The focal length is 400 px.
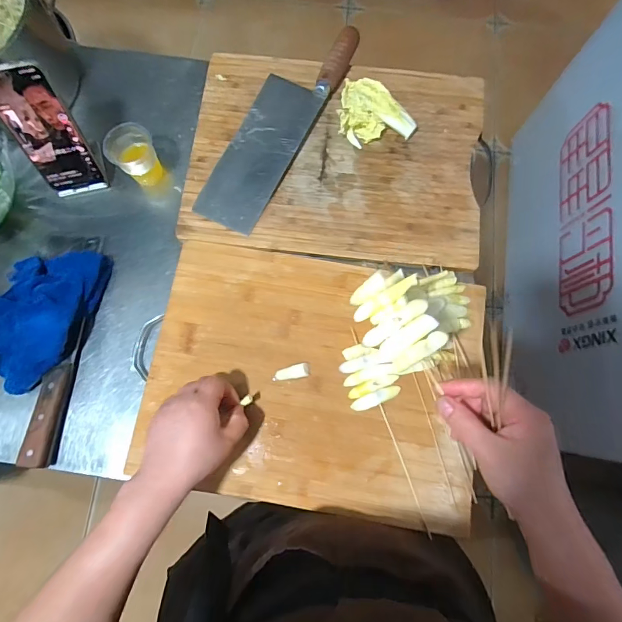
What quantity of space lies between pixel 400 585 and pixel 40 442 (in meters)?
0.42

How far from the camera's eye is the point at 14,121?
0.48 metres

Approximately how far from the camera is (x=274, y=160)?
535mm

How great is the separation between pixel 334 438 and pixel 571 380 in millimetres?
714

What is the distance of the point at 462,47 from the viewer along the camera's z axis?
73.14 inches

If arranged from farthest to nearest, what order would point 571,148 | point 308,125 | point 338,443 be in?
point 571,148 → point 308,125 → point 338,443

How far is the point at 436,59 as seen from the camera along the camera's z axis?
1886 mm

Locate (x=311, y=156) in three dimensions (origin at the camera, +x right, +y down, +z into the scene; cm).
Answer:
(0.1, -21.7, 55.7)

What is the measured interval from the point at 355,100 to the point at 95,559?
0.60 meters

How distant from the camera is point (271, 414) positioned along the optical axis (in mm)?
467

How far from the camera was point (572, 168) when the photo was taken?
1.05 metres

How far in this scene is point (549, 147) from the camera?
118.6cm

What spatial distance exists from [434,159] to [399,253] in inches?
6.12

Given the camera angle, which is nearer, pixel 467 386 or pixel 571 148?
pixel 467 386

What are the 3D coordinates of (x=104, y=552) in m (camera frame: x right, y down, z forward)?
(-0.167, 0.196, 0.322)

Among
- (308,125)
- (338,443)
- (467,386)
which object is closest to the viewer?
(467,386)

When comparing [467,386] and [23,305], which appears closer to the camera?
[467,386]

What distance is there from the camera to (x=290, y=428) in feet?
1.52

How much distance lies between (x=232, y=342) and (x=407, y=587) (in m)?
0.31

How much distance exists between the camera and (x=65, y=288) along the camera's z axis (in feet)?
1.63

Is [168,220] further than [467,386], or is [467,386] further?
[168,220]

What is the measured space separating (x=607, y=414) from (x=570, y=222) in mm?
498

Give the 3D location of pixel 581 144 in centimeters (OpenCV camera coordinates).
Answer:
(70.3, -43.3, 103.0)
